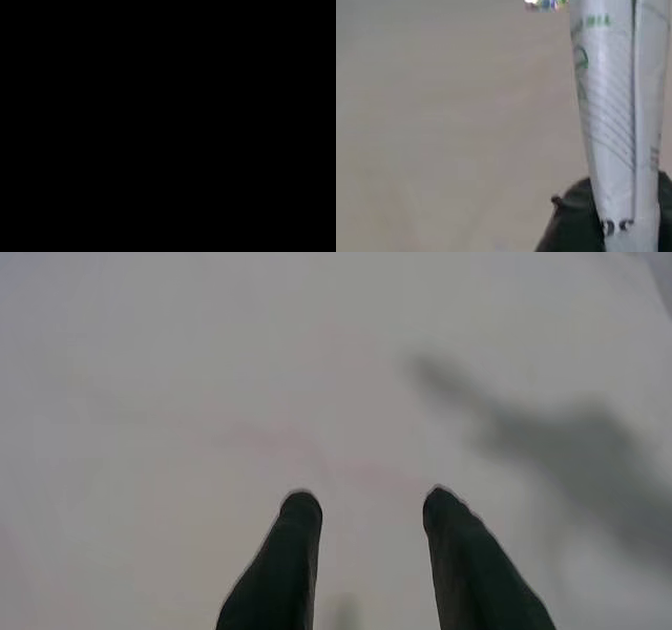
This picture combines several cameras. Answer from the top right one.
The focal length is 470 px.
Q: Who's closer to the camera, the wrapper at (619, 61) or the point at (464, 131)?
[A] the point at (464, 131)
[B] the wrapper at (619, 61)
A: B
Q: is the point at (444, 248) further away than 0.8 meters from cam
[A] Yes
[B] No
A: B
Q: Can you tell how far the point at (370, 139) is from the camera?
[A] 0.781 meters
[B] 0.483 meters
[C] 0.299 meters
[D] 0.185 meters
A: B
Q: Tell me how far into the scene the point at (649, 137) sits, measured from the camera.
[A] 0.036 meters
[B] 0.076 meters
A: B
